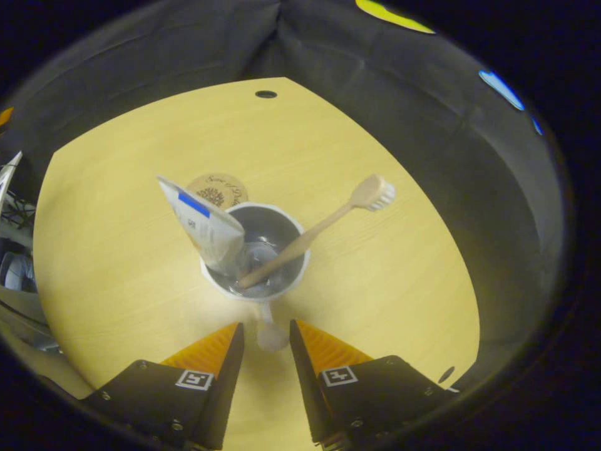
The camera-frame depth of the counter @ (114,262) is 18.9 centimetres.
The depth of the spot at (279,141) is 34.1 centimetres.
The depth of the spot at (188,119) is 32.3 centimetres.
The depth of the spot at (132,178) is 24.4 centimetres.
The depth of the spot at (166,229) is 23.3 centimetres.
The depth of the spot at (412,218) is 34.8 centimetres.
